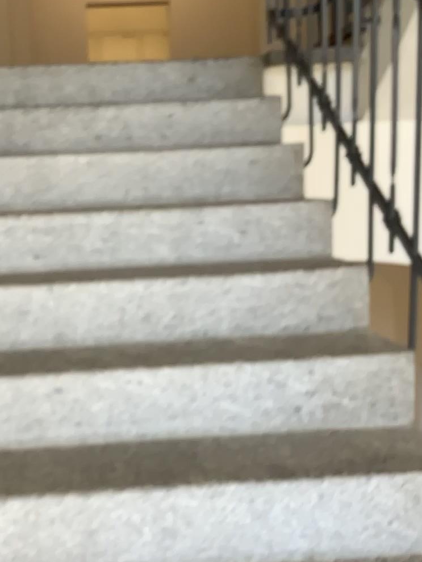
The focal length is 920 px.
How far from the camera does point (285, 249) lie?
2107 mm

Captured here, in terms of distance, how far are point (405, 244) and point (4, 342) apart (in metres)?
0.69

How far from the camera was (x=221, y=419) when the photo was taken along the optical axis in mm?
1953

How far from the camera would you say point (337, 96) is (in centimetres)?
228

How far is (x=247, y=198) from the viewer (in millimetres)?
2294

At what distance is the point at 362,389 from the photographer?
6.39ft

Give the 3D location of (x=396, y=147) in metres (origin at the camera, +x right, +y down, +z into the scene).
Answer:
(0.42, -0.30, 2.14)

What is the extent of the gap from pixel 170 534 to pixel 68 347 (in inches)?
17.7

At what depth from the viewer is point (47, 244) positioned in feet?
6.16

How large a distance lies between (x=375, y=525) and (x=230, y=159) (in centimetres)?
107

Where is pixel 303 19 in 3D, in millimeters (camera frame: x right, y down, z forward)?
(270, -778, 2788)

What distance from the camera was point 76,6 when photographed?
8.30 ft

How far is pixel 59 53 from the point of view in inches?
92.2

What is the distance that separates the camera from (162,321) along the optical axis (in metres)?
1.88

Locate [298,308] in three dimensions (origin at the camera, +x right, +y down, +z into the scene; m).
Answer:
(0.18, 0.06, 1.94)
